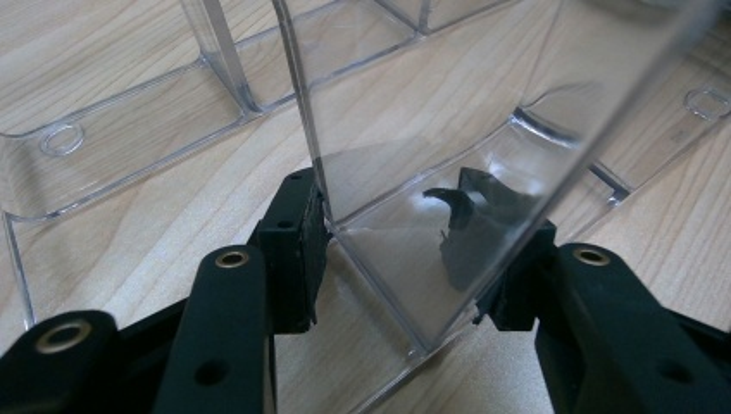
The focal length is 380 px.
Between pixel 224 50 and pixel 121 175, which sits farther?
pixel 224 50

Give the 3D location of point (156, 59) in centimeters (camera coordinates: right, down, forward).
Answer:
(-8.9, -6.3, 15.8)

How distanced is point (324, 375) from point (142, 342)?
0.162 feet

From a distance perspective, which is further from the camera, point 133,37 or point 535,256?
point 133,37

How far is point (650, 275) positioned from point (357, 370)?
89 mm

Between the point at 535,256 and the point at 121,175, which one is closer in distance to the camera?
the point at 535,256

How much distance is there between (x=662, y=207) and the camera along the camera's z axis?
11.9 cm

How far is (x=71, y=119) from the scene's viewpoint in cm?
14.2

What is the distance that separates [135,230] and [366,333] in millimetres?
80

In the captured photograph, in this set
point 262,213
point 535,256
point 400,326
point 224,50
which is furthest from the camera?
point 224,50

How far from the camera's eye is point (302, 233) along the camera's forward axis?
76 millimetres

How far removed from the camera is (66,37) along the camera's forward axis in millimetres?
167

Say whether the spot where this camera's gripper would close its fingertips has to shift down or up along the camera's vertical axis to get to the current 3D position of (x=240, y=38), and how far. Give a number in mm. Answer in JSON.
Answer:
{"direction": "up", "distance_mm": 76}

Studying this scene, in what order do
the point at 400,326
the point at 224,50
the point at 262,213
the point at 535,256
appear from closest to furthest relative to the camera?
1. the point at 535,256
2. the point at 400,326
3. the point at 262,213
4. the point at 224,50

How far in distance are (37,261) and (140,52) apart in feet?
0.32

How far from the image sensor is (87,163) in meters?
0.13

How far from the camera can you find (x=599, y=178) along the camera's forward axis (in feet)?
0.40

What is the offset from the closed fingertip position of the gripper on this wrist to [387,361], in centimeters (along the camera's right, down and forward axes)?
(-0.4, 3.8, -1.3)

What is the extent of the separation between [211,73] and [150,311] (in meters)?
0.10

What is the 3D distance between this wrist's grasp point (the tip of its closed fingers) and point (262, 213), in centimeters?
4.4

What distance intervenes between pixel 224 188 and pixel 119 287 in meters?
0.04

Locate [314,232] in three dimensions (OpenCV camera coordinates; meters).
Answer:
(-0.012, 0.006, 0.088)

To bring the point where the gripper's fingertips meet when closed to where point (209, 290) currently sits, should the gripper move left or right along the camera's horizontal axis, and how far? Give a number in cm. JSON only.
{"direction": "left", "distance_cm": 3.5}

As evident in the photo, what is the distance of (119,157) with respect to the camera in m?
0.13

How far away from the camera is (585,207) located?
11.9 cm

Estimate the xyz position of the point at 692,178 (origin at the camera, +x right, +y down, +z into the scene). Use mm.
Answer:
(110, -10, 125)

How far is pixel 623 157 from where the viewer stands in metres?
0.13
